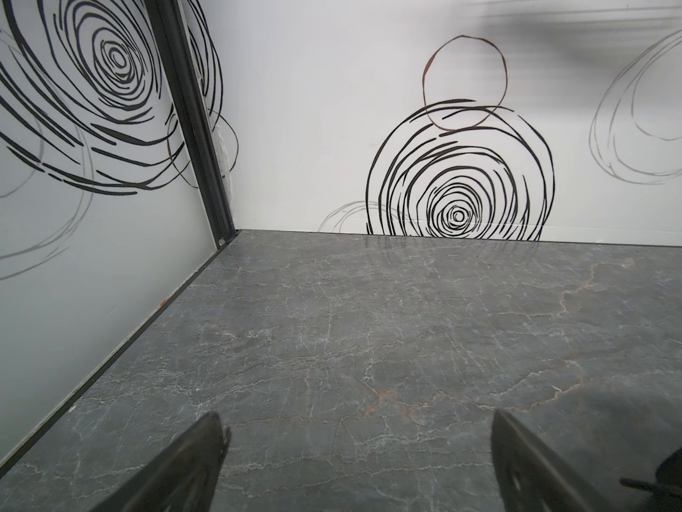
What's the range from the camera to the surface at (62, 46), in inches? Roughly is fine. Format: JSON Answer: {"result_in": 12}
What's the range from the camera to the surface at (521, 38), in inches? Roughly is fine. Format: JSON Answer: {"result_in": 15}
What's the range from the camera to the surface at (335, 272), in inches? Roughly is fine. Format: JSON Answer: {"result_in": 16}
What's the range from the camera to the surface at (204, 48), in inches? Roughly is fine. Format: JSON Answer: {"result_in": 18}
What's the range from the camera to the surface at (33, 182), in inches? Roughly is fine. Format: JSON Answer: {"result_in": 11}
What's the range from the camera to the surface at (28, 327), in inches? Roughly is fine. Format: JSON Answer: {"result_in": 11}
